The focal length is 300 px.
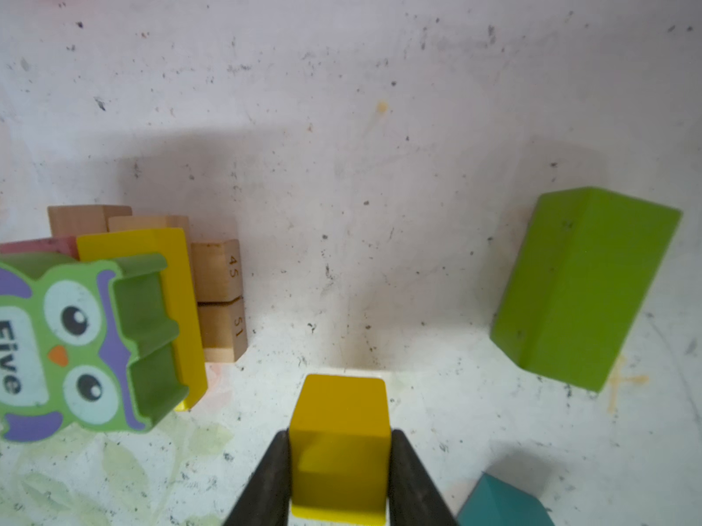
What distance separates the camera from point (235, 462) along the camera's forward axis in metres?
0.151

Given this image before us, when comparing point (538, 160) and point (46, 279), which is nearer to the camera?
point (46, 279)

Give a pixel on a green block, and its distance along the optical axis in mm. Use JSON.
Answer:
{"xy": [582, 287], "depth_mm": 100}

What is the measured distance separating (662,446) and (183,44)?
26.8 centimetres

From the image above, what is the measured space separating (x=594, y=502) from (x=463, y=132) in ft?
0.565

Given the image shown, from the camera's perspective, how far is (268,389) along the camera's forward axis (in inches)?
5.68

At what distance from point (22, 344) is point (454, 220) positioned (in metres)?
0.152

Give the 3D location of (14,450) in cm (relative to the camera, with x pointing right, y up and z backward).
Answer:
(-20.1, -10.4, -16.1)

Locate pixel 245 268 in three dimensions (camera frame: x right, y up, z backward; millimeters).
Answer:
(-50, -3, -137)

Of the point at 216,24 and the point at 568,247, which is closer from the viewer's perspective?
the point at 568,247

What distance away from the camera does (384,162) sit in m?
0.128

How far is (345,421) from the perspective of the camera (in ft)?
0.288

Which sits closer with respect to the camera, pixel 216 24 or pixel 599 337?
pixel 599 337

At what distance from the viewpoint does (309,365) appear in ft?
0.463

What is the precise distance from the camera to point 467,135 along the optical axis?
0.124m

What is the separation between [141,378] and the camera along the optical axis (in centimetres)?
8.3

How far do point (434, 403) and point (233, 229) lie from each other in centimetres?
12.2

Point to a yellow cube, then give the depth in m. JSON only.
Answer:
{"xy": [338, 406], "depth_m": 0.094}

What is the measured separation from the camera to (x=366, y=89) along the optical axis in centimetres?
12.5
